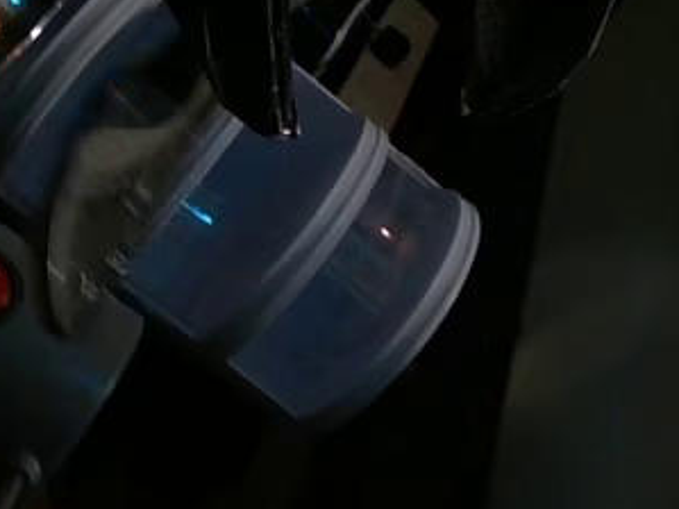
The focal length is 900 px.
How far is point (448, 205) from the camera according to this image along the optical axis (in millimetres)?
668

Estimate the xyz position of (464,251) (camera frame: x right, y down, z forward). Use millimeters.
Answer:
(86, -3, 638)

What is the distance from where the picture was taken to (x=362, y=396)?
621mm

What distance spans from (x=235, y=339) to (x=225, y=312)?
0.83 inches

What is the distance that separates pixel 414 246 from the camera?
0.640 metres

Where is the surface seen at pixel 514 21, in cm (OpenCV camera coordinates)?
(1.7, -2.3, 9.0)

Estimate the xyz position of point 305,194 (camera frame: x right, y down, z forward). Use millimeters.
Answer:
(-25, -41, 608)

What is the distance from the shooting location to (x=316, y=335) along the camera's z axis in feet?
2.065

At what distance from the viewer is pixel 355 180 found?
2.028 feet

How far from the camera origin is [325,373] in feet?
2.066

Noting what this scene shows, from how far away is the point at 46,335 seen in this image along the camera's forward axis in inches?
16.80

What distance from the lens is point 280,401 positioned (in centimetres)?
64.7

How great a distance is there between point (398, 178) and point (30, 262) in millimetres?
302

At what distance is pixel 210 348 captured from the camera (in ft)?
2.078
